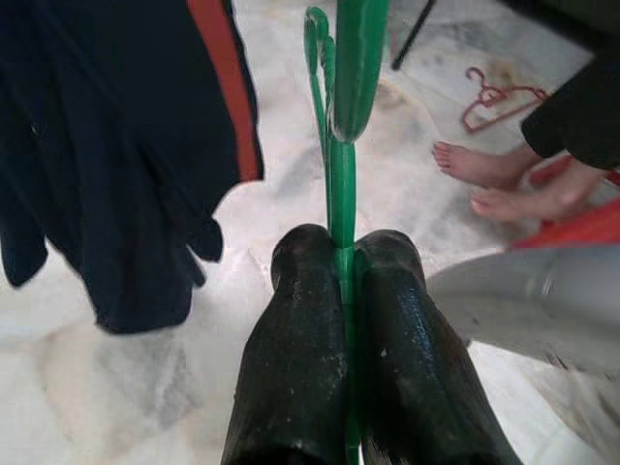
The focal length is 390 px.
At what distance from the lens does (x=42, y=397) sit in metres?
0.647

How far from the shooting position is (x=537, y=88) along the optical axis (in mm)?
1175

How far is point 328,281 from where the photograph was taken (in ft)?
0.241

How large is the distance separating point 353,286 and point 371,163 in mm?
897

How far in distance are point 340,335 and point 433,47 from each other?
126.2 centimetres

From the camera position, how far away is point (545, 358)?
12.92 inches

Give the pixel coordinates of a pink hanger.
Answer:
(494, 96)

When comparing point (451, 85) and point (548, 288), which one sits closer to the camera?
point (548, 288)

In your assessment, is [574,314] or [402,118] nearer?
[574,314]

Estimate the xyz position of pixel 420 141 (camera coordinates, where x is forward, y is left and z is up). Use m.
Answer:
(1.005, -0.287, 0.242)

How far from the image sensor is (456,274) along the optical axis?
37.7 centimetres

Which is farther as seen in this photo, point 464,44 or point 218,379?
point 464,44

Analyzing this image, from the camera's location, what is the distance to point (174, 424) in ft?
2.252

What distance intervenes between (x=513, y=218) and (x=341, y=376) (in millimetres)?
916

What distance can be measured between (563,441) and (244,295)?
2.407 feet

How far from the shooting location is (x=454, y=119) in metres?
1.057

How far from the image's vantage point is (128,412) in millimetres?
677

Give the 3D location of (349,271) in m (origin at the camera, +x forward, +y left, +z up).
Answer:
(0.087, -0.009, -0.008)
